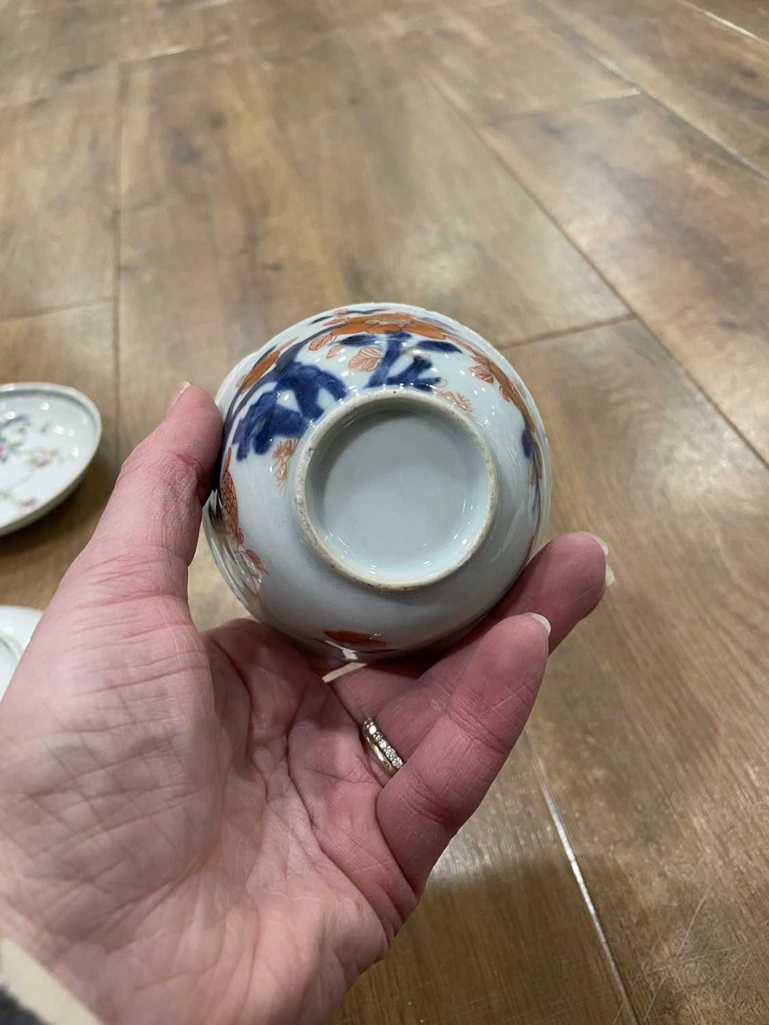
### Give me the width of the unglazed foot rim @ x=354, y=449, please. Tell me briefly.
The unglazed foot rim @ x=354, y=449 measures 45 mm across.

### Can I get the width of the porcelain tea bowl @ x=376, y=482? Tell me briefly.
The porcelain tea bowl @ x=376, y=482 has a width of 82 mm.

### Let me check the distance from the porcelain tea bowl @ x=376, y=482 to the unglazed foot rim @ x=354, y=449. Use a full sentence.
The porcelain tea bowl @ x=376, y=482 and the unglazed foot rim @ x=354, y=449 sit about 9 mm from each other.

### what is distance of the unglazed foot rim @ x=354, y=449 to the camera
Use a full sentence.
Looking through the camera, the unglazed foot rim @ x=354, y=449 is about 262 mm away.

